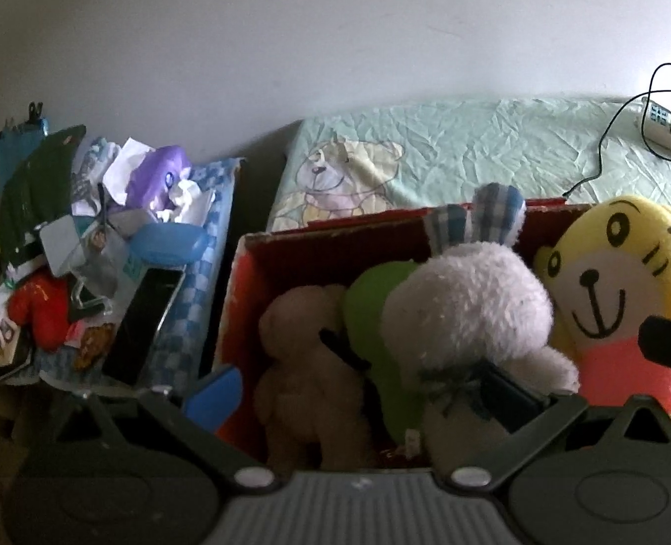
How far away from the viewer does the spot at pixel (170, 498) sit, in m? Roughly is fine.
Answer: Maybe 0.05 m.
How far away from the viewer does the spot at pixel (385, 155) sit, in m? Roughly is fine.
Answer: Maybe 0.50 m.
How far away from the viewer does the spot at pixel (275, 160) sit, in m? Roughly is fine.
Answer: Maybe 0.70 m.
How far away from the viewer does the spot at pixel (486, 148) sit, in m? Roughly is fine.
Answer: Maybe 0.46 m.
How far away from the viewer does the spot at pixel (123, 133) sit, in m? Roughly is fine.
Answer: Maybe 0.65 m.
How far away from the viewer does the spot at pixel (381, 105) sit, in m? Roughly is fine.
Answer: Maybe 0.58 m.
